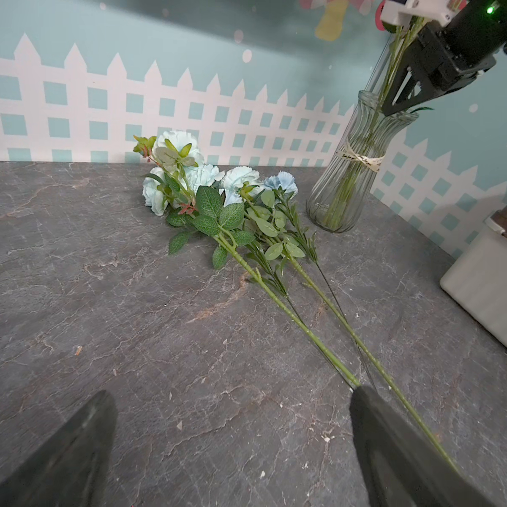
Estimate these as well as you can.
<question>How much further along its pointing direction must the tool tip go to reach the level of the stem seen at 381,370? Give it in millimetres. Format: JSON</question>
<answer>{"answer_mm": 172}</answer>
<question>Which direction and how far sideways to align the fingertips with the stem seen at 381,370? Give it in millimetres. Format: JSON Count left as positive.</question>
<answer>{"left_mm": -176}</answer>
